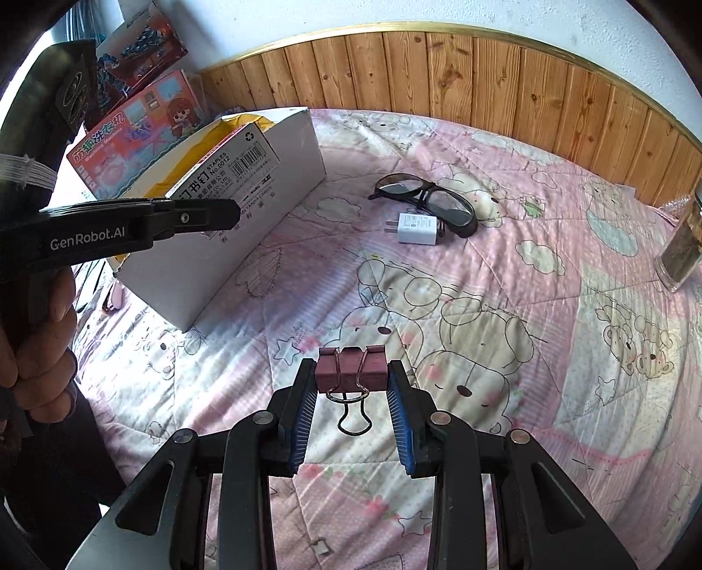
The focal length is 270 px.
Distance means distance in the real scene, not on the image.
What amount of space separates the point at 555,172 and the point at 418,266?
0.350 meters

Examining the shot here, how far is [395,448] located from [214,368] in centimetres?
18.6

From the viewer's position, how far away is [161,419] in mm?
211

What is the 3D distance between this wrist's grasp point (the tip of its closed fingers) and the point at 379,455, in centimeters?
9.9

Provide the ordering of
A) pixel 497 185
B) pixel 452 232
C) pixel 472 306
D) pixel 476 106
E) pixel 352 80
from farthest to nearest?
pixel 352 80
pixel 476 106
pixel 497 185
pixel 452 232
pixel 472 306

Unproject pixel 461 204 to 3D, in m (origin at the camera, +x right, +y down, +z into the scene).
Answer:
(0.136, -0.115, 0.299)

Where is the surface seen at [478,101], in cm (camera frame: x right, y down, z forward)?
(25.1, -38.4, 38.3)

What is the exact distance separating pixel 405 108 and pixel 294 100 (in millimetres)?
319

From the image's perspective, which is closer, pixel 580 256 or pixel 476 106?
pixel 580 256

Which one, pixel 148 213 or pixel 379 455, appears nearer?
pixel 148 213

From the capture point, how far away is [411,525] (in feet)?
0.467

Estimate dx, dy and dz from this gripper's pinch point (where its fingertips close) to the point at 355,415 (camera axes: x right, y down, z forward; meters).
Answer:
(0.002, 0.057, 0.070)

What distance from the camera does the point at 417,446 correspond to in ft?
0.227

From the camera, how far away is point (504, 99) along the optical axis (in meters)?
0.346

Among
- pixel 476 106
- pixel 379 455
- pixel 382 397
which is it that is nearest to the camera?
pixel 379 455

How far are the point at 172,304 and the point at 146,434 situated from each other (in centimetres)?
15.2

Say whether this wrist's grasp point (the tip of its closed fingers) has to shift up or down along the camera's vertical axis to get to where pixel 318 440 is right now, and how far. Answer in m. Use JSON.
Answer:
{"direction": "down", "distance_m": 0.077}

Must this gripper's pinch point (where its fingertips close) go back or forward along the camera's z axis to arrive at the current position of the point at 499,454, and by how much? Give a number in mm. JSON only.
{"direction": "back", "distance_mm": 67}

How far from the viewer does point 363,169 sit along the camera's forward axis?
0.379m

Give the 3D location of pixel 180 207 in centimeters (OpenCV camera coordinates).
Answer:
(-8.8, -4.7, 11.4)

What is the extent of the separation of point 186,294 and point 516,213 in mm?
410

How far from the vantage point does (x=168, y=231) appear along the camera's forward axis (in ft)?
0.357

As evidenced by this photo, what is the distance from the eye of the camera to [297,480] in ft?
0.571

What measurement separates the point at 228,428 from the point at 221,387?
4.0cm

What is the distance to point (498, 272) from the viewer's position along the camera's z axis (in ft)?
0.818

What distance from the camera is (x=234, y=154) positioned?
0.439 ft

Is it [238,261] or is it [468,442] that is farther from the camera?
[238,261]
